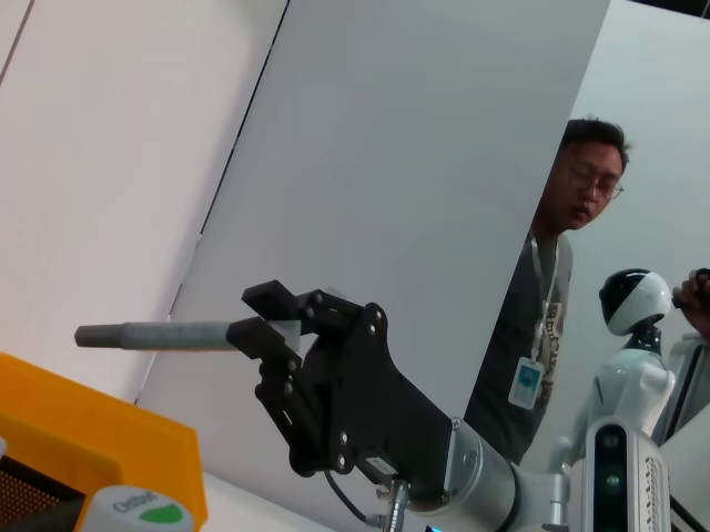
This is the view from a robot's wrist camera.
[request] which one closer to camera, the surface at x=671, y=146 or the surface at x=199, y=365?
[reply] The surface at x=199, y=365 is the nearer one.
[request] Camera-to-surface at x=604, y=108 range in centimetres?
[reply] I'd estimate 286.0cm.
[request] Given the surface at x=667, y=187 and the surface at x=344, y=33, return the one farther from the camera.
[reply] The surface at x=667, y=187 is the more distant one.
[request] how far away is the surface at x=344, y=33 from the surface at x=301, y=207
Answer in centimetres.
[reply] Straight line: 24.6cm.
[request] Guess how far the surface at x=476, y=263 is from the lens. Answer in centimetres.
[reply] I'd say 86.2cm.
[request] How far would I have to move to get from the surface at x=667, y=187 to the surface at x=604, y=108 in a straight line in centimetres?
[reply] Estimated: 43.2cm.
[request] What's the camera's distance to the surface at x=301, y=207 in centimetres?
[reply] Its depth is about 90.3cm.
